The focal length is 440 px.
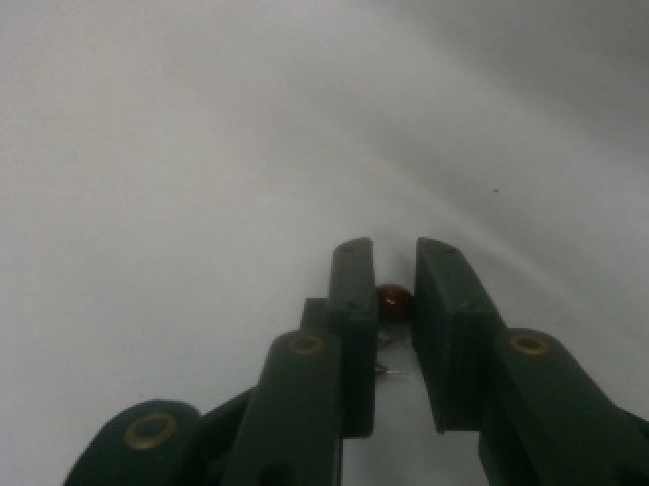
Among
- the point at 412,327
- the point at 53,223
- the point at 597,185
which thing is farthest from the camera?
the point at 53,223

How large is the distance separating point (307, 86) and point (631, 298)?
0.352 ft

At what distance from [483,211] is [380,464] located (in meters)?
0.070

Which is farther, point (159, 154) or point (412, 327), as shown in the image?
point (159, 154)

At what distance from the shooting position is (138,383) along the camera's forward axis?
0.385 ft

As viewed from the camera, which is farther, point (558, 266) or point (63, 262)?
point (63, 262)

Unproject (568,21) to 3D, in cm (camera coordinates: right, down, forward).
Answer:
(7.4, -6.7, 12.8)

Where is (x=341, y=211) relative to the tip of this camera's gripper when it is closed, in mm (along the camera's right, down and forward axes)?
(-11, -17, 11)

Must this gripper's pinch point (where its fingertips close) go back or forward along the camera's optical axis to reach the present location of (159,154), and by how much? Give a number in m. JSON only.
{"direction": "forward", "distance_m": 0.024}

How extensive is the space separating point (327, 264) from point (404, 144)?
41 mm

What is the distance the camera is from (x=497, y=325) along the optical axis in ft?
0.233

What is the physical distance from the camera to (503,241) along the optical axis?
0.373 ft

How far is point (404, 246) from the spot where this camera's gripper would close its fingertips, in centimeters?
1.1

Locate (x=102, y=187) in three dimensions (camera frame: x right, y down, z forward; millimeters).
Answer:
(-66, -17, 135)

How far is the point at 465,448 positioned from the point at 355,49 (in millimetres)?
116

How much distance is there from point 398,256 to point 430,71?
58 mm

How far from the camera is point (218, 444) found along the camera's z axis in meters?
0.064

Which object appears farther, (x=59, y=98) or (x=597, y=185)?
(x=59, y=98)

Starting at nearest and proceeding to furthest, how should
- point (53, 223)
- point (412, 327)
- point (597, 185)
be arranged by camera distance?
point (412, 327) → point (597, 185) → point (53, 223)

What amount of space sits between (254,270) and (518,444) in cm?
8.0

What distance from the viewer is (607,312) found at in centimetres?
10.5

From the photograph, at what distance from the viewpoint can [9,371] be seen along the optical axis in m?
0.123

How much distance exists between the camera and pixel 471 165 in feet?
0.395

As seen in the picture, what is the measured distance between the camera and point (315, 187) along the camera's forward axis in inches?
4.94

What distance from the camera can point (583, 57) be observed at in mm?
124

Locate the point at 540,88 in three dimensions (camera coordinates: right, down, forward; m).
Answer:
(0.063, -0.045, 0.124)

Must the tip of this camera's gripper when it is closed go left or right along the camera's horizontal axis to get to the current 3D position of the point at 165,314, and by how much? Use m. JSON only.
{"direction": "left", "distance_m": 0.059}
